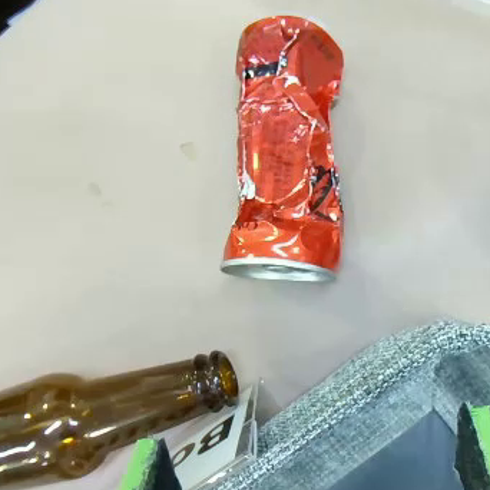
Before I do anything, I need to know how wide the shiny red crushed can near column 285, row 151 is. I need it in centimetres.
Probably around 4.3 centimetres.
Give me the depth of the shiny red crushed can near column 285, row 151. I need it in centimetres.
It's about 21.8 centimetres away.
